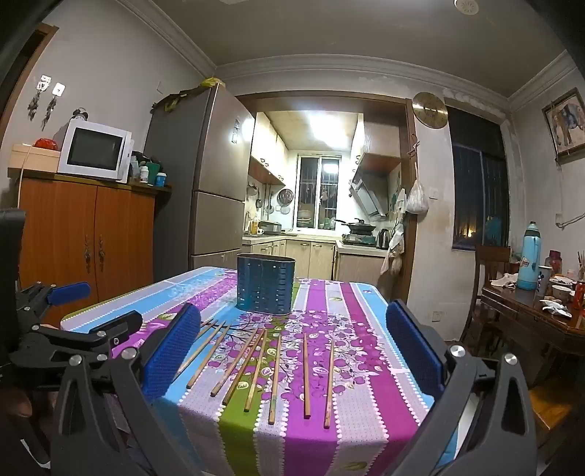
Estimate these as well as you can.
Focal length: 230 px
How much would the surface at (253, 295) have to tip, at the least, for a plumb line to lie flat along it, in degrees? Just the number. 1
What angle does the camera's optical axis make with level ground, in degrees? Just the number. 5
